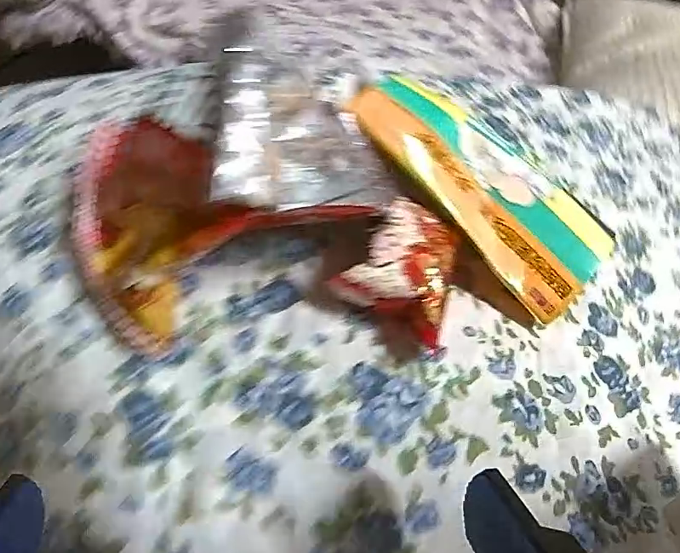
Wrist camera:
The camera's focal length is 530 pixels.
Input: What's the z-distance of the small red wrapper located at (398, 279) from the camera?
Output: approximately 160 mm
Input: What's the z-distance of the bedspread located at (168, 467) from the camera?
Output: approximately 134 mm
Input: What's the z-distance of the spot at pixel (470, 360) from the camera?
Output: approximately 171 mm
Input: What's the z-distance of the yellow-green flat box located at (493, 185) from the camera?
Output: approximately 180 mm
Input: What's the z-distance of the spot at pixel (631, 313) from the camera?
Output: approximately 197 mm
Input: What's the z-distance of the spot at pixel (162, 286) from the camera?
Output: approximately 153 mm
